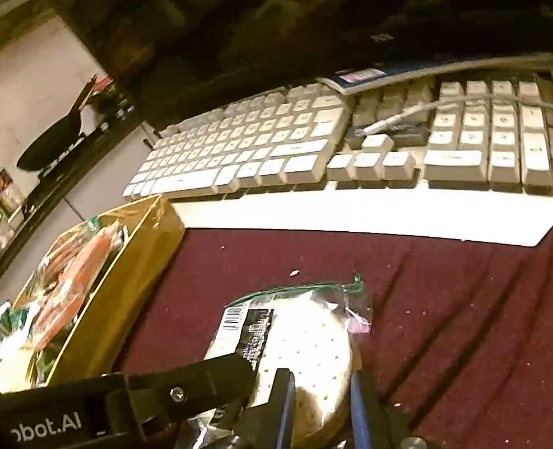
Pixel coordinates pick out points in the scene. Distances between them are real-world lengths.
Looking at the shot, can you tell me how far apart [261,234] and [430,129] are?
0.131 meters

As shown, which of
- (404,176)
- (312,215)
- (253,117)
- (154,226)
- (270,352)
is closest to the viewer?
(270,352)

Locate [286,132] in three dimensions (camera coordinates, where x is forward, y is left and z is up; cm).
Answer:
(26.8, -0.6, 7.4)

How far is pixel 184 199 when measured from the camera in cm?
32.1

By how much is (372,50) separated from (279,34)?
8.6 cm

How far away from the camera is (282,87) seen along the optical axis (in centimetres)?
33.0

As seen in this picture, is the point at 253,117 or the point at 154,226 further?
the point at 253,117

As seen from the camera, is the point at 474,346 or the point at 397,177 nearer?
the point at 474,346

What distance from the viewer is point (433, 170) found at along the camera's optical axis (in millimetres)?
172

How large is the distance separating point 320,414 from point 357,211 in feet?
0.405

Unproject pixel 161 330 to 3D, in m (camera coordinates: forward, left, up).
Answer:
(0.208, 0.076, -0.066)

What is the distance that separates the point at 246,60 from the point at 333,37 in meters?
0.095

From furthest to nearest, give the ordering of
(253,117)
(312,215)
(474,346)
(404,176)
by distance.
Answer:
(253,117)
(312,215)
(404,176)
(474,346)

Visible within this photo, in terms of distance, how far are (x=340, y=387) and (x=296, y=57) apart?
28.8cm

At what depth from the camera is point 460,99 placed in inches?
7.50

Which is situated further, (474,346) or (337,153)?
(337,153)

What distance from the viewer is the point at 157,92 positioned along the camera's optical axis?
408 millimetres

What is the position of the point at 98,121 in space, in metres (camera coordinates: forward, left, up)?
(1.305, 0.765, 0.469)

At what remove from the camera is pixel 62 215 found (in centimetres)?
91.7

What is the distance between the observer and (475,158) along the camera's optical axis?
157mm

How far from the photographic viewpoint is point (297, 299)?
147 millimetres

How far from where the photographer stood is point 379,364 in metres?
0.123

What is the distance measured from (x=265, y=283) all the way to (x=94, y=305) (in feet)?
0.382
